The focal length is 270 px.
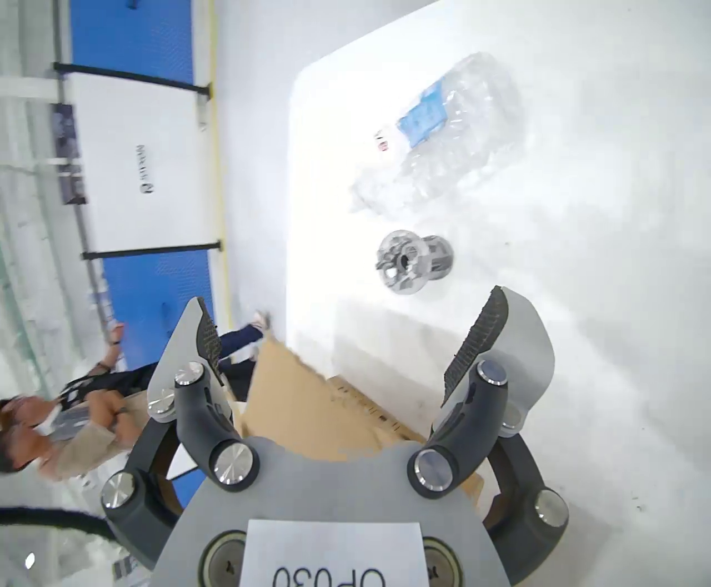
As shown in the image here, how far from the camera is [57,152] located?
2009mm

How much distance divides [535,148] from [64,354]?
4427 mm

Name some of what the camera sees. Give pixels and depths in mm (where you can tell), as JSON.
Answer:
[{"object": "clear bottle", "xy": [444, 134]}, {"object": "table", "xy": [612, 223], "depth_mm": 155}, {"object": "metal hub", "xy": [414, 260], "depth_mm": 219}]

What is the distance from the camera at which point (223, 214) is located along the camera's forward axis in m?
2.62

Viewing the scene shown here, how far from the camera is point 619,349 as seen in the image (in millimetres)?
161

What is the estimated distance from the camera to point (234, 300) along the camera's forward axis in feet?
9.18

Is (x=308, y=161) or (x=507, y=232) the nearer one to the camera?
(x=507, y=232)

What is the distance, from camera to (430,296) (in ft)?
0.90

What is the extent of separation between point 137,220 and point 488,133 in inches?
114.70

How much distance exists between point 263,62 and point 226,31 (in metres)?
0.78

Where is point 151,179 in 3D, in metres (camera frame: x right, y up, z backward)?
(-1.699, 0.898, -2.333)

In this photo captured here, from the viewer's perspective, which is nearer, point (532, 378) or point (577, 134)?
point (532, 378)

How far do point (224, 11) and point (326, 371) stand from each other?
2.88m

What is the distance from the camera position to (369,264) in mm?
339

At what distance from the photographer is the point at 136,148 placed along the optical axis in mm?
2207

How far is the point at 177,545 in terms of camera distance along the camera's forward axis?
44mm

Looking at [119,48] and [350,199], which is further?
[119,48]

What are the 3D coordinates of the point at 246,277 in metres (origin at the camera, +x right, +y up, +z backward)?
(-0.873, 0.020, -2.429)
